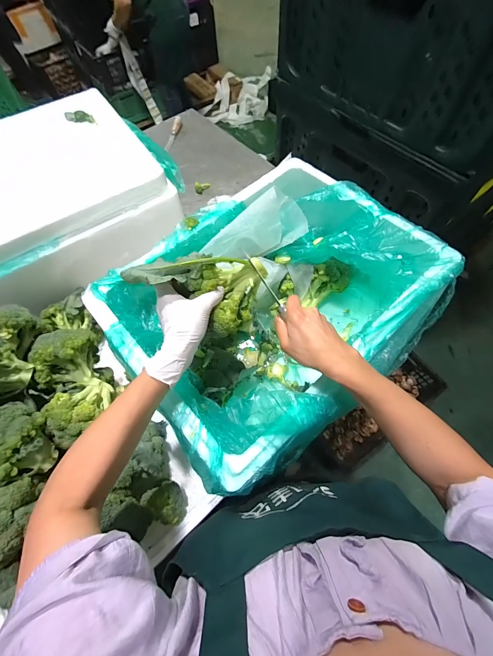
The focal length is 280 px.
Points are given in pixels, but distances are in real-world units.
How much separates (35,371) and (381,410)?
1.803ft

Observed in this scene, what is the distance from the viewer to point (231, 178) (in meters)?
0.970

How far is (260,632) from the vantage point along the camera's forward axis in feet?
0.643

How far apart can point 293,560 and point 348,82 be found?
87.0 cm

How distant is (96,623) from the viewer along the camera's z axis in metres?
0.199

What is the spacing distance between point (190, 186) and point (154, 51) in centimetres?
157.9

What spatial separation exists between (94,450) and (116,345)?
0.189 meters

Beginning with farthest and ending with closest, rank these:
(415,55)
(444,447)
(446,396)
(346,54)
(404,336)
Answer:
(446,396) > (346,54) > (415,55) > (404,336) > (444,447)

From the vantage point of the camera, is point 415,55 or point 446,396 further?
point 446,396

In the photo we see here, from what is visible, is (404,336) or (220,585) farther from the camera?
(404,336)

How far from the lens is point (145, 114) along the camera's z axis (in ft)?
7.078

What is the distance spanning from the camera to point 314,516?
291mm

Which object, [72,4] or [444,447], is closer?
[444,447]

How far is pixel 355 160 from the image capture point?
74.6cm

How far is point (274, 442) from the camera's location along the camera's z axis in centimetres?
38.7

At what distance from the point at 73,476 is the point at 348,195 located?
0.643 metres

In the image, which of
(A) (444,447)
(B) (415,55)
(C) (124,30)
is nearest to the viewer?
(A) (444,447)

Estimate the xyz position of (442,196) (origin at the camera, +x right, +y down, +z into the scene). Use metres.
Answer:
(0.438, -0.293, 0.632)

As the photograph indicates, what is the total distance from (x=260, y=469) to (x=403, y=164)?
0.708 meters

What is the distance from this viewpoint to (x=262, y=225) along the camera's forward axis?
0.575 metres

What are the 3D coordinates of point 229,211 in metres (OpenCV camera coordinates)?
(-0.036, -0.241, 0.583)

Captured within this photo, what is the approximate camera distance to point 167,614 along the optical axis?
8.69 inches

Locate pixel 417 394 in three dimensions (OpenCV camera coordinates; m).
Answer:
(0.745, 0.292, 1.235)
